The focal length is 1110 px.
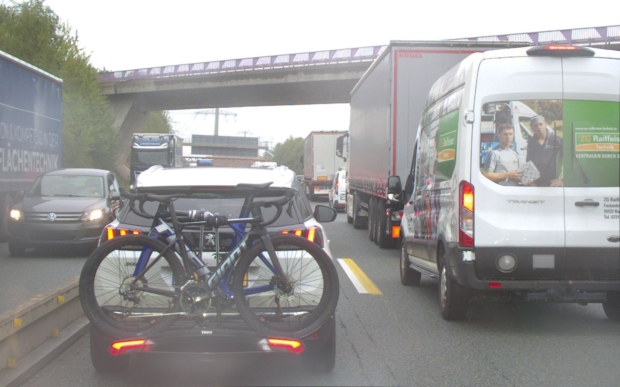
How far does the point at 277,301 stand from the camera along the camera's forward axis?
749 centimetres

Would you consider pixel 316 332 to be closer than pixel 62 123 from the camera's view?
Yes

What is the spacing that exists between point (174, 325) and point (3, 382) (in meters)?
1.29

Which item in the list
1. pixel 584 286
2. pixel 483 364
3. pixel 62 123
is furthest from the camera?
pixel 62 123

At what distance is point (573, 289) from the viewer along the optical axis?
1031 cm

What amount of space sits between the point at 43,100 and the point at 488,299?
58.9ft

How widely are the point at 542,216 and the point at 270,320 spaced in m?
4.26

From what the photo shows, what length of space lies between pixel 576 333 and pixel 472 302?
3.61 ft

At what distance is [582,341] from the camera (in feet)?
33.8

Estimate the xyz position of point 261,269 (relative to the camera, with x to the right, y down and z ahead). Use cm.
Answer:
(-31, 53, 739)

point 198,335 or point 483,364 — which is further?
point 483,364

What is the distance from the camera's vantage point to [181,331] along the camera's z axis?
6.89m

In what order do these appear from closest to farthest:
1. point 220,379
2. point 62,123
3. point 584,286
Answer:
point 220,379
point 584,286
point 62,123

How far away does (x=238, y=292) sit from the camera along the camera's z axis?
6929 millimetres

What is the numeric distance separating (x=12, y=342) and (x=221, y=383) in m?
1.53

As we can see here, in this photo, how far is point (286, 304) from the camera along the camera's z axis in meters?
7.11

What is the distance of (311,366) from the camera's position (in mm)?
6980

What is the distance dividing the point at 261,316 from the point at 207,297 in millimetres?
362

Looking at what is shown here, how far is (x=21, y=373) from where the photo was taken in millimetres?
7574

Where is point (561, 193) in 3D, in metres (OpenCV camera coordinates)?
(2.38, 0.03, 10.42)

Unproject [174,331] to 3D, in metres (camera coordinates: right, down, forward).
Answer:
(-0.84, 0.88, 6.94)

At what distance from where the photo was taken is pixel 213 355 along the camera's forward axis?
686 cm
